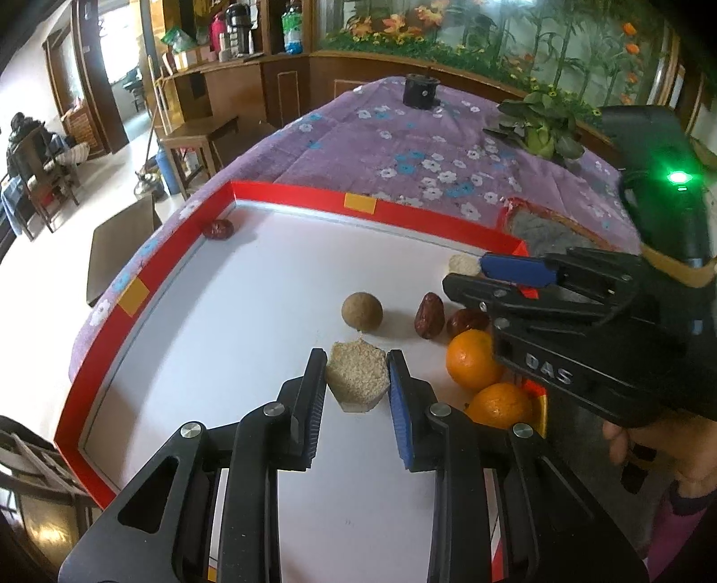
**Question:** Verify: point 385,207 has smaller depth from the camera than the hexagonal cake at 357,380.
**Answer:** no

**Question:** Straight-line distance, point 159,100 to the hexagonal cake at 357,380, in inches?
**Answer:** 83.4

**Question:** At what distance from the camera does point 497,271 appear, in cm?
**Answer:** 16.6

